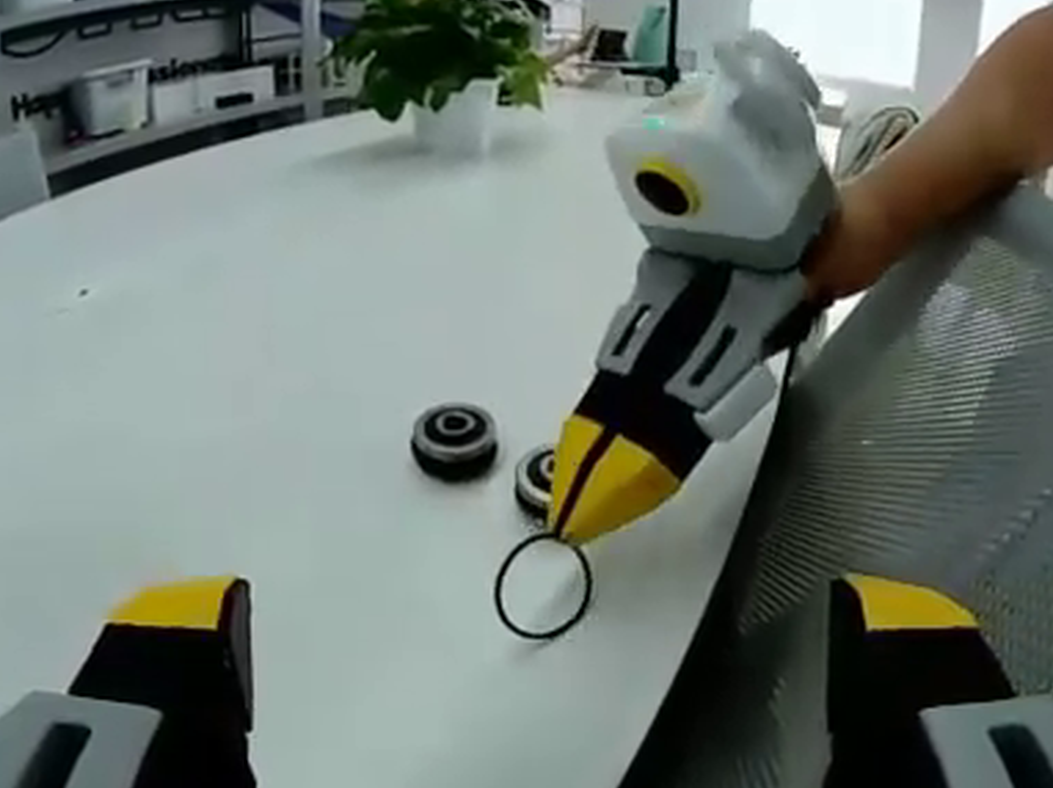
Q1. Pulled directly away from the camera, would the potted plant located at 431,61 lead the way ahead of the metal wheel located at 456,439?
A: no
B: yes
A1. B

Q2. If the two objects were slid sideways until they lined up along the camera's line of sight, which would block the other from view, the metal wheel located at 456,439 or the potted plant located at 431,61?
A: the potted plant
B: the metal wheel
A2. B

